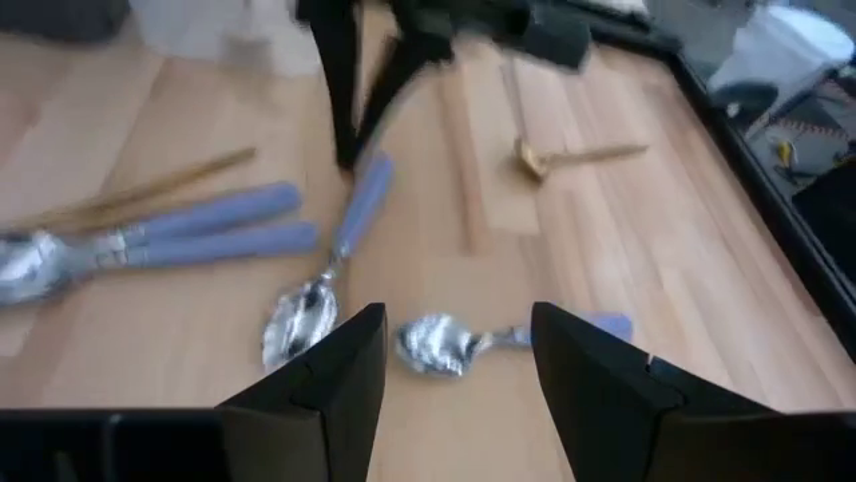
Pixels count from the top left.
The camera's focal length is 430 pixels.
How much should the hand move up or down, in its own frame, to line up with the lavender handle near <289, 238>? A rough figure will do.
3cm down.
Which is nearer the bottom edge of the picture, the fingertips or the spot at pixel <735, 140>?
The fingertips.
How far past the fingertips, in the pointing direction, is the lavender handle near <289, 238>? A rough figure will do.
Approximately 13cm.
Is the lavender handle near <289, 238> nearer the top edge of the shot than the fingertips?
Yes.
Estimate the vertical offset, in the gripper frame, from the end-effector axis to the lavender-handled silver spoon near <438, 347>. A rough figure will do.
7cm down.
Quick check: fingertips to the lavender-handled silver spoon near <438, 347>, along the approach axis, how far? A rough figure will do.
Approximately 10cm.
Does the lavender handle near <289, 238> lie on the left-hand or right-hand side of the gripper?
Left.
